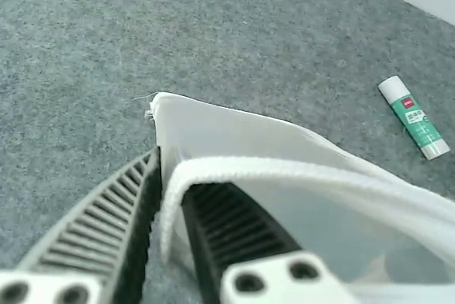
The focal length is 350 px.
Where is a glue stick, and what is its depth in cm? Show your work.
Pixel: (398, 95)
Edges: (386, 79), (439, 155)
Size in the image = sqrt((439 - 386)^2 + (155 - 79)^2) = 93 px
Actual size ≈ 9.0 cm
Distance from the camera = focal length * actual size / size in the image = 350 * 9.0 / 93 = 33.9 cm
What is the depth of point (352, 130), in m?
0.354
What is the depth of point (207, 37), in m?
0.376
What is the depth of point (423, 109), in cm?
38.5
